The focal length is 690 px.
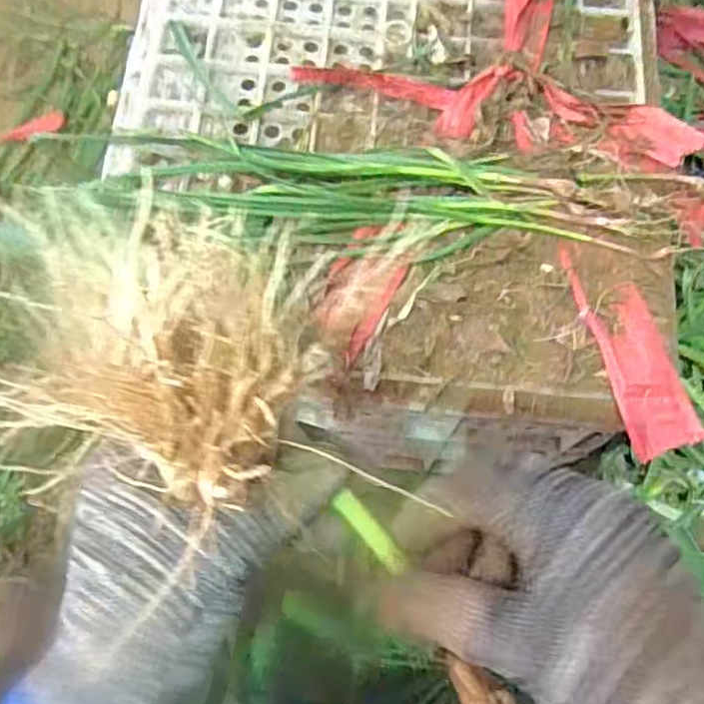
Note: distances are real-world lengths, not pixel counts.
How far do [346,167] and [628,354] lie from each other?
9.03 inches

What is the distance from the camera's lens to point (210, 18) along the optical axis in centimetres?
55.2

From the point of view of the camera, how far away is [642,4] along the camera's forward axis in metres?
0.563

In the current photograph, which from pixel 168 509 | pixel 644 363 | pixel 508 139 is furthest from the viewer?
pixel 508 139

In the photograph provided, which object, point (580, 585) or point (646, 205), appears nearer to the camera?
point (580, 585)

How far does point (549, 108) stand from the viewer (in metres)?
0.509

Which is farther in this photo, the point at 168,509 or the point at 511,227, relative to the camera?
the point at 511,227

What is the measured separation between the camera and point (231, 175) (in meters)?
0.500

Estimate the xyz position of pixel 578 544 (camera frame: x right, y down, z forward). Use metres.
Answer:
(0.070, 0.059, 0.212)

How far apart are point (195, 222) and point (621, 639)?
0.377m

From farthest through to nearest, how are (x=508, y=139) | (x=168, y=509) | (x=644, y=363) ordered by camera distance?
(x=508, y=139) → (x=644, y=363) → (x=168, y=509)

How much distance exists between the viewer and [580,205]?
0.476 m

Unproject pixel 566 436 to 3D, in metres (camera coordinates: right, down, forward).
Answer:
(0.168, 0.067, 0.541)

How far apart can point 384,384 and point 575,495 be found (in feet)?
0.783

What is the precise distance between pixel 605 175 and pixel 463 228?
0.107m

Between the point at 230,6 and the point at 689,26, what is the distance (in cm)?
68.1

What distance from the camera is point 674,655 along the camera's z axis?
199 mm

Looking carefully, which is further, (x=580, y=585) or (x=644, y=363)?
(x=644, y=363)

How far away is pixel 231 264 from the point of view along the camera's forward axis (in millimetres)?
474

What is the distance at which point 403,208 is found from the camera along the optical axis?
478 millimetres

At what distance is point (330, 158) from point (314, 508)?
0.319 meters

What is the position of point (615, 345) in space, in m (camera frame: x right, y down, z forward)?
(0.170, -0.005, 0.445)

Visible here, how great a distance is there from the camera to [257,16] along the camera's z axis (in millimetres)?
557
